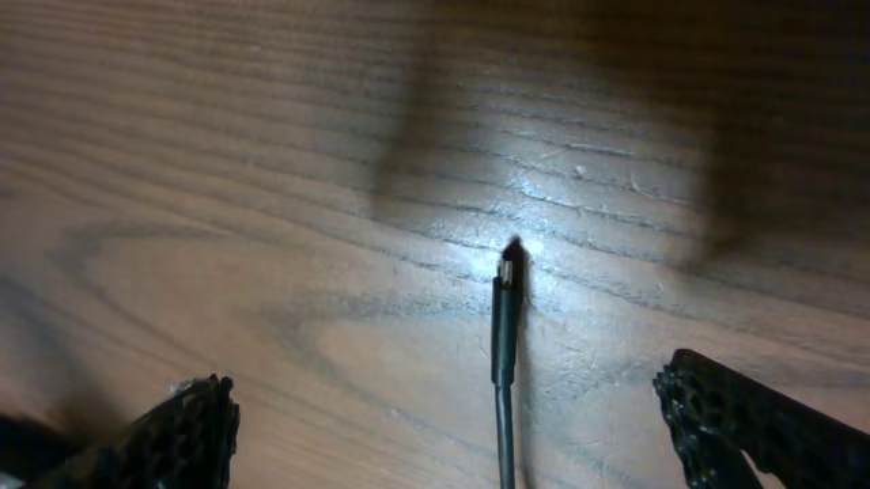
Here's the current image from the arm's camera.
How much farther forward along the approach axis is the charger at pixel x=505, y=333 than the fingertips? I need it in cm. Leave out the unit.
3.0

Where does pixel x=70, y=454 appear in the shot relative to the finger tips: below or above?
below

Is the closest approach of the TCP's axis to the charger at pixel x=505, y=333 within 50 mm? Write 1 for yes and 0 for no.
1

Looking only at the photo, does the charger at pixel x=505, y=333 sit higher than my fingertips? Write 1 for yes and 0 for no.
1

